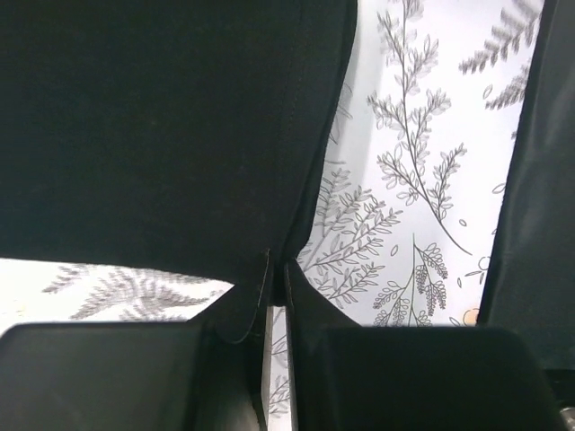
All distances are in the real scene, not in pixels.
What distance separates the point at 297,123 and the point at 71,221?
12.1cm

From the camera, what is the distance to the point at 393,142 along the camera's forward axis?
157 mm

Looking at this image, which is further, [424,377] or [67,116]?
[67,116]

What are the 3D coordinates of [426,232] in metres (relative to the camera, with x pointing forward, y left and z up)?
(0.166, -0.069, -0.006)

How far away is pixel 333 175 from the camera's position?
0.531 ft

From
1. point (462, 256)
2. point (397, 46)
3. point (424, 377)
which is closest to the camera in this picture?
point (424, 377)

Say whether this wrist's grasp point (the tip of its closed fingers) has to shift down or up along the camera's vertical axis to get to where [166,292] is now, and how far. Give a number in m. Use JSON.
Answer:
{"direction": "down", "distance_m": 0.020}

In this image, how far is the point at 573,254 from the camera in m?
0.17

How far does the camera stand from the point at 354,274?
17.3 centimetres

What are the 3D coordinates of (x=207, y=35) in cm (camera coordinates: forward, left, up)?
(15.2, 3.1, 8.0)

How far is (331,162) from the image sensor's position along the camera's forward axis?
0.16 metres

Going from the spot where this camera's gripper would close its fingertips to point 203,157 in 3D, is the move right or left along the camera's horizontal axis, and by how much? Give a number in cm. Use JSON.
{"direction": "left", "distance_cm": 3.5}

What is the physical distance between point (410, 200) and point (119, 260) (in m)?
0.15

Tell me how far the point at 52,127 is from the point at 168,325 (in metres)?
0.17

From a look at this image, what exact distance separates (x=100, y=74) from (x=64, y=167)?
4.8 cm

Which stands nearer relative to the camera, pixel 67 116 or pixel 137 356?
pixel 137 356

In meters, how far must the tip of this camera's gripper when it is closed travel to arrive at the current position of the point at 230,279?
0.04

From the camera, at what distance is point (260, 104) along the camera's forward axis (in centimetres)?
15.9

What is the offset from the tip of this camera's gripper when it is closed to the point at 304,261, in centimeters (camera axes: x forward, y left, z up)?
(2.4, -1.3, -0.3)

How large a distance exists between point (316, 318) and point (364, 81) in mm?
112

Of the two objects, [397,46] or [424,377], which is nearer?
[424,377]

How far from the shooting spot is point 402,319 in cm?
17.8

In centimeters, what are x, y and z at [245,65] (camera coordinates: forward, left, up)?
(15.5, 1.5, 6.8)

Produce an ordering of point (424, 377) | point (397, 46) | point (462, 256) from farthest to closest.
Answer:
point (462, 256) > point (397, 46) > point (424, 377)

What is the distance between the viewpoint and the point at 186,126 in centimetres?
16.3

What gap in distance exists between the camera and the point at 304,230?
0.17 metres
